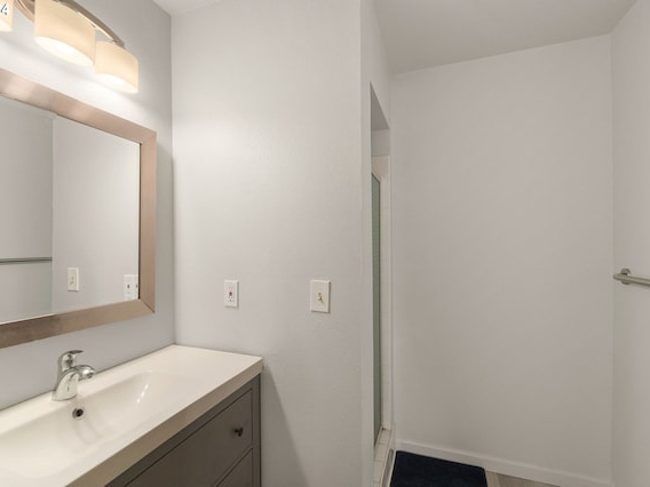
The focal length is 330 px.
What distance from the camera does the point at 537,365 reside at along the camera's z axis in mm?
1889

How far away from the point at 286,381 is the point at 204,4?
1.70 meters

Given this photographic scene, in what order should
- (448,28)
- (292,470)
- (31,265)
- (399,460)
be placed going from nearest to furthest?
1. (31,265)
2. (292,470)
3. (448,28)
4. (399,460)

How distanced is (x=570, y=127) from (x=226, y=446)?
2.29 metres

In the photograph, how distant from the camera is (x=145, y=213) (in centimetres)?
138

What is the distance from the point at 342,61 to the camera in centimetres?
124

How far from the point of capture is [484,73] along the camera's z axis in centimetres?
197

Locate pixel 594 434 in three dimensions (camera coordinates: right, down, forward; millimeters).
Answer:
(1485, 1057, 1802)

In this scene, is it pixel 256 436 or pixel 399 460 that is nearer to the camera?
pixel 256 436

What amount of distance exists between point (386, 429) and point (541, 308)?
3.91ft

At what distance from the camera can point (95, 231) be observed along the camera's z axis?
1218 millimetres

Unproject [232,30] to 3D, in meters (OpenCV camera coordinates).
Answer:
(-0.40, -0.93, 1.42)

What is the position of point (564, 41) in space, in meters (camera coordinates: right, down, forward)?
(1.33, -1.13, 1.82)

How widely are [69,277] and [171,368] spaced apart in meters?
0.48

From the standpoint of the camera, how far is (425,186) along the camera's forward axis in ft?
6.87

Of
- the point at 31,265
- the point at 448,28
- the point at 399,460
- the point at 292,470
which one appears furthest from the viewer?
the point at 399,460

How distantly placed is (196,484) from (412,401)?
153cm

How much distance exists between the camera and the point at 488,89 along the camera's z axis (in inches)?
77.3

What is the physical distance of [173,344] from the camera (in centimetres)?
154

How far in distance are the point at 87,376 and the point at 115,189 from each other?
704mm

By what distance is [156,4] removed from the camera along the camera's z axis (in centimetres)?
146

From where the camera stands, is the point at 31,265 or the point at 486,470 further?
the point at 486,470

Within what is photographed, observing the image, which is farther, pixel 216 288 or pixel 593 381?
pixel 593 381
